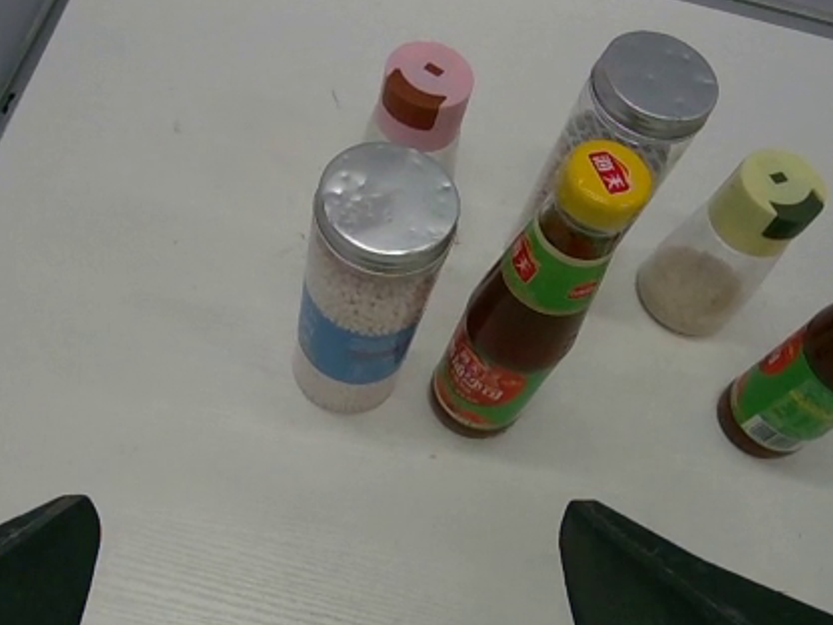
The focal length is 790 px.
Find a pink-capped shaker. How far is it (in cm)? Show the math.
Pixel: (427, 89)
Edges: (381, 89), (464, 112)
Apparent size = √((464 − 381)² + (112 − 89)²) = 86 px
Physical size ≈ 4.3 cm
Distance = focal length × physical size / apparent size = 790 × 4.3 / 86 = 39.5 cm
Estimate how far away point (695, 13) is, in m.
0.593
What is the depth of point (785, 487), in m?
0.440
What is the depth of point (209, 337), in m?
0.435
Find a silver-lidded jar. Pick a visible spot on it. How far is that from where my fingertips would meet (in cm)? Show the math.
Where the fingertips would meet: at (327, 514), depth ≈ 14.9 cm
Silver-lidded jar: at (387, 201), depth ≈ 30.1 cm
Ahead = object depth − fingertip depth = 30.1 − 14.9 = 15.2 cm
Right of the fingertips ≈ 1.8 cm
Down from the fingertips ≈ -10.3 cm
Straight-line distance = √(ahead² + right² + down²) = √(15.2² + 1.8² + (-10.3)²) = 18.4 cm
